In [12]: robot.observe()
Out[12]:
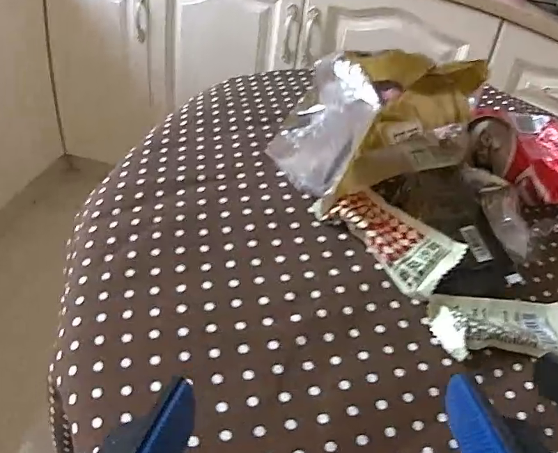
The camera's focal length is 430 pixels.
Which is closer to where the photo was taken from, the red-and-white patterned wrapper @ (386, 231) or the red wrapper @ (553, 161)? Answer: The red-and-white patterned wrapper
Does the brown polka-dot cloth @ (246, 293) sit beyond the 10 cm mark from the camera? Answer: Yes
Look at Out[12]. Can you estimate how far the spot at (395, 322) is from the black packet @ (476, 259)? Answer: 5.9 cm
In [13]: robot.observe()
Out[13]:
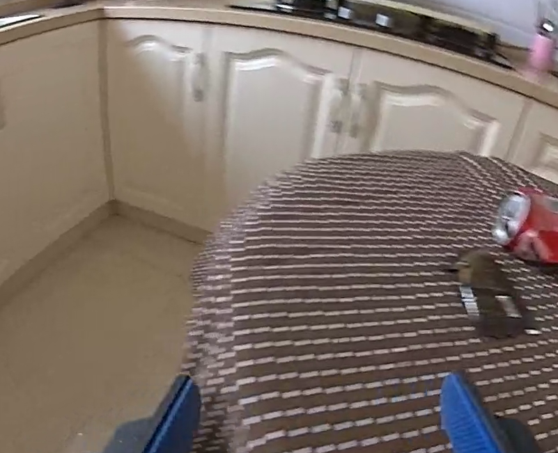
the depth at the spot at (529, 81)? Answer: 79.9 cm
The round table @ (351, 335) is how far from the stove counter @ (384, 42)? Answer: 82.8 cm
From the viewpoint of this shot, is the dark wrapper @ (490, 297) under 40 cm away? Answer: Yes
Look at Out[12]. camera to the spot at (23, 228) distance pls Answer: 121.1 cm
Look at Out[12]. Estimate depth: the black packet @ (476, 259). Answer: 20.1 cm
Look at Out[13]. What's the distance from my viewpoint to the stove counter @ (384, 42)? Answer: 89.9 cm
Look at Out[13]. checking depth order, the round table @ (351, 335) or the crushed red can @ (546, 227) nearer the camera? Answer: The round table
